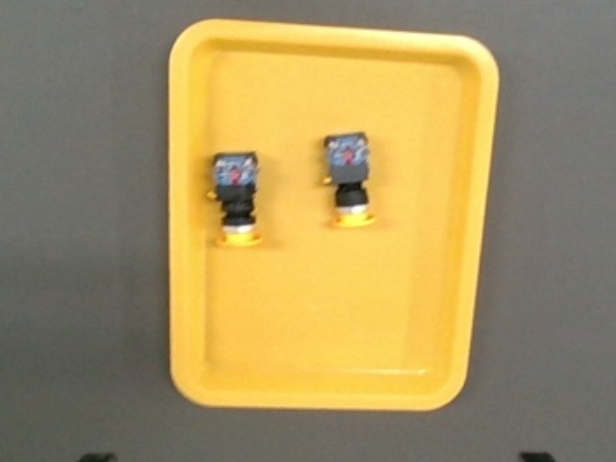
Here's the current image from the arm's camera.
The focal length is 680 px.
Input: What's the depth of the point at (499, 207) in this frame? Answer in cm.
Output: 60
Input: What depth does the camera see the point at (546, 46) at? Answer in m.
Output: 0.57
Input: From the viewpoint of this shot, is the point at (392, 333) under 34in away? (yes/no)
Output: yes
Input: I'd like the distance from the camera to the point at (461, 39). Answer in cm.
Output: 55
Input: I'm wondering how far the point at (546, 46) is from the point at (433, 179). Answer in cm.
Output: 15
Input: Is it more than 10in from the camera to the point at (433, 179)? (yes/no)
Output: yes
